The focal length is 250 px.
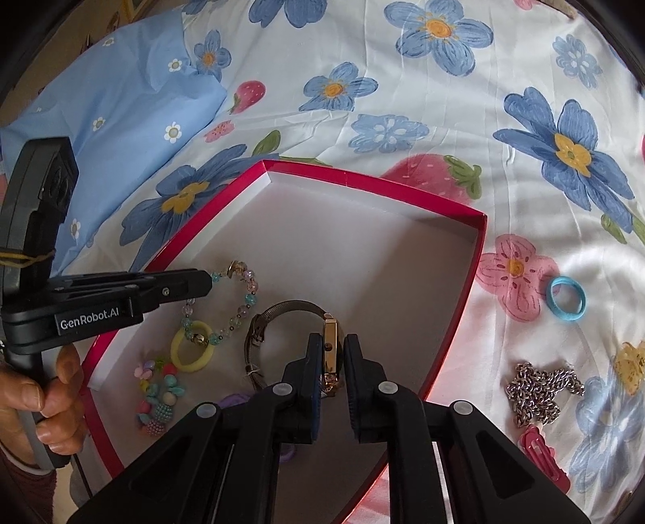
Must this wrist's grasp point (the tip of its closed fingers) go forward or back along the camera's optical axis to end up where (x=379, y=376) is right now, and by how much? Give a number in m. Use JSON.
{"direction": "back", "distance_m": 0.043}

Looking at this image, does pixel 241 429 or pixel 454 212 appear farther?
pixel 454 212

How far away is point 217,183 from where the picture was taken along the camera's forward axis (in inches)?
11.61

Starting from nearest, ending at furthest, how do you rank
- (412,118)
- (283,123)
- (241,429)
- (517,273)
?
(241,429) → (517,273) → (412,118) → (283,123)

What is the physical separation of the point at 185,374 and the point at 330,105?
44.0 cm

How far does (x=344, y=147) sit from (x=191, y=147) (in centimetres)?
36.3

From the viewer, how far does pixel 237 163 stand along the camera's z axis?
320 mm

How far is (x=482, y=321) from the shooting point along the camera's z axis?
140mm

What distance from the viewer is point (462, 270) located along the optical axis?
0.471 feet

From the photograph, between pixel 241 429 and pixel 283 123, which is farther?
pixel 283 123

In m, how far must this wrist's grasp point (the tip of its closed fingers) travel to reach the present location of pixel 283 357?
0.029

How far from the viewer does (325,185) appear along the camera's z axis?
208 mm

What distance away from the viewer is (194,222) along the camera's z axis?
0.193 meters

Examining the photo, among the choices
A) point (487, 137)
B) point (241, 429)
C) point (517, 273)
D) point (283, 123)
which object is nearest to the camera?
point (241, 429)

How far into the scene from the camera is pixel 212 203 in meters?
0.202

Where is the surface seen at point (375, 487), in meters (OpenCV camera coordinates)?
(0.024, 0.104, 0.088)

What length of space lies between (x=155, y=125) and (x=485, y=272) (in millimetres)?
661

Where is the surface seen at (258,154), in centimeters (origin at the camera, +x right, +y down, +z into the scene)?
(-10.8, -19.0, 34.6)

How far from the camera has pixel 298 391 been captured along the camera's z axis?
0.078 m

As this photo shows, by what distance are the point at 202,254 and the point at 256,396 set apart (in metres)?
0.168

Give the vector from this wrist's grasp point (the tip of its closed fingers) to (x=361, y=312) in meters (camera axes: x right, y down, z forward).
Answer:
(0.019, -0.015, 0.016)

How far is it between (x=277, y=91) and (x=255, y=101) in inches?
2.44

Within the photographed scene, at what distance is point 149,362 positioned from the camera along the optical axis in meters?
0.144

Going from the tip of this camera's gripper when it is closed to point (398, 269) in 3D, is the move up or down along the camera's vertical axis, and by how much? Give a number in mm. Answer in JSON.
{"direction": "up", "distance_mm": 41}

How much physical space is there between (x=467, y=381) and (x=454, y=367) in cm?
1.2

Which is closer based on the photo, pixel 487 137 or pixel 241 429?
pixel 241 429

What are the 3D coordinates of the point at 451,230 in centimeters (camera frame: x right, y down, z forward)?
(8.9, -3.3, 16.1)
